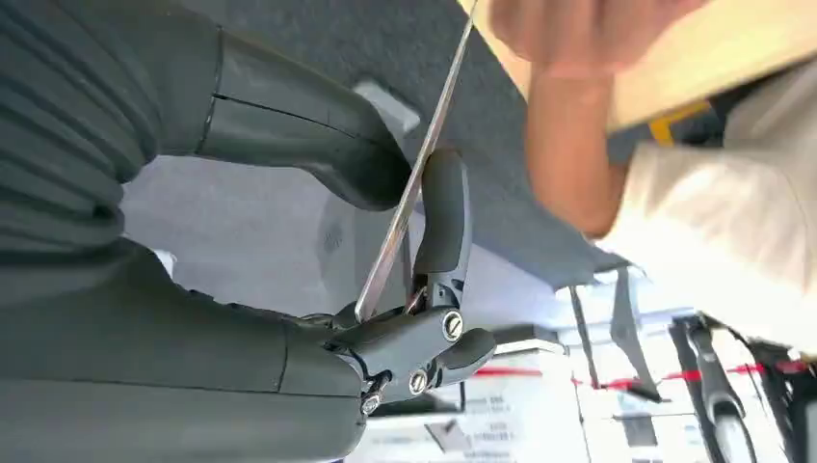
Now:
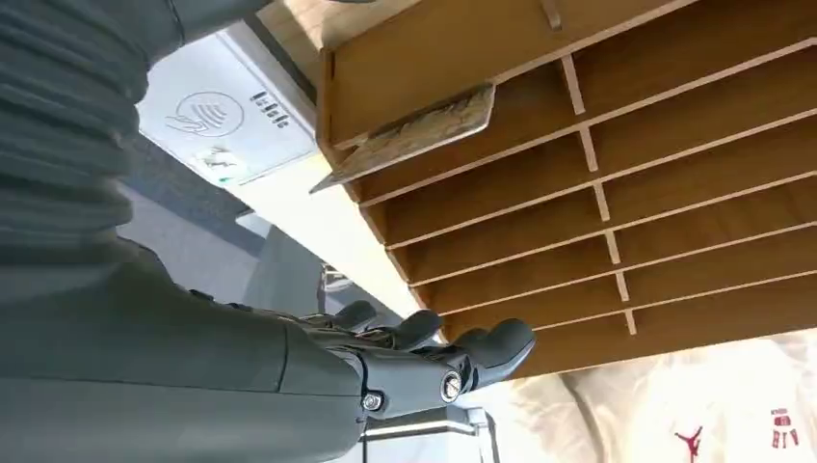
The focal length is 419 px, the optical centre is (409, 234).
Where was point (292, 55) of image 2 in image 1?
out of view
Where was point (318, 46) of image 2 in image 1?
out of view
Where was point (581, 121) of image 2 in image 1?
out of view
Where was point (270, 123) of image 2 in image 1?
out of view
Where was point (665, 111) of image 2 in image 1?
out of view
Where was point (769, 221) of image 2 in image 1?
out of view
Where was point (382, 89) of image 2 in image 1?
out of view
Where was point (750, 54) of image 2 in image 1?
out of view
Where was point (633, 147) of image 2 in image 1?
out of view
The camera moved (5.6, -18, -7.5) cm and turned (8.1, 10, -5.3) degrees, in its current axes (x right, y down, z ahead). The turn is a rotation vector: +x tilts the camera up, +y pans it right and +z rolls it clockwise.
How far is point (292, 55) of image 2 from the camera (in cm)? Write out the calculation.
Same point in image 1: out of view, so can't triangulate
Depth by eye ≈ 20.9 cm
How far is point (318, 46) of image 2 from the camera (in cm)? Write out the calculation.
Same point in image 1: out of view, so can't triangulate
Depth by eye ≈ 20.7 cm
